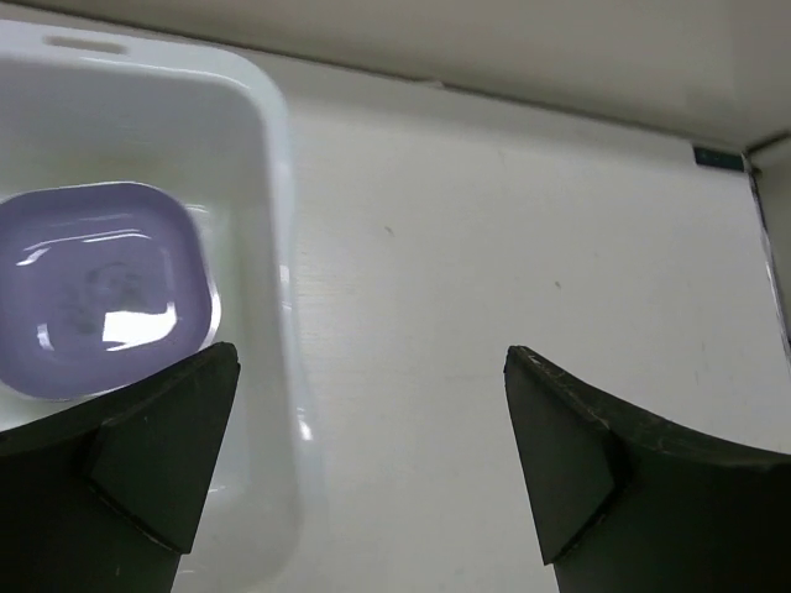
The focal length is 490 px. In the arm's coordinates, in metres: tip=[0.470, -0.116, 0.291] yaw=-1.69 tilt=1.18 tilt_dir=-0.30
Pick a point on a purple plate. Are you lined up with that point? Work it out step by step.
Purple plate: at (99, 284)
Where the gripper would land if lowered straight down: (270, 391)
Error right in the picture ~ -0.114 m
Error up in the picture ~ 0.076 m
Picture right, in the arm's axes = (cos(yaw), sin(yaw)) = (cos(-1.69), sin(-1.69)) = (-0.119, -0.993)
Picture up, in the arm's axes = (-sin(yaw), cos(yaw)) = (0.993, -0.119)
Move = error right * picture right + error up * picture up = -0.114 * (-0.119, -0.993) + 0.076 * (0.993, -0.119) = (0.089, 0.104) m
New position = tip + move = (0.470, -0.116) + (0.089, 0.104) = (0.559, -0.012) m
Distance to move = sqrt(0.089**2 + 0.104**2) = 0.137 m
Lined up (within 0.02 m)? 0.137 >= 0.02, so no
